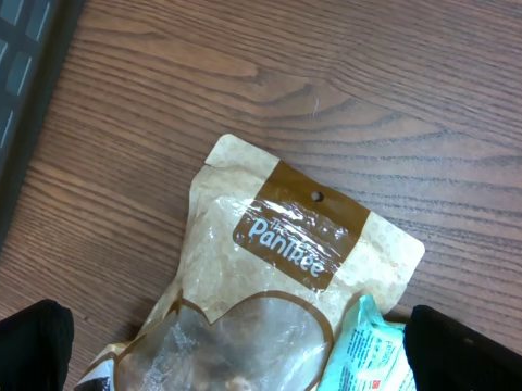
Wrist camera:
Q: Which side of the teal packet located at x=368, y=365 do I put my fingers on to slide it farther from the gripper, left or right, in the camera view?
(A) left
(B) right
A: A
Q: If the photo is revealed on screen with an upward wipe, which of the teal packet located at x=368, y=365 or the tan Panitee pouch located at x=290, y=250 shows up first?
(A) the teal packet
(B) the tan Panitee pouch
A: A
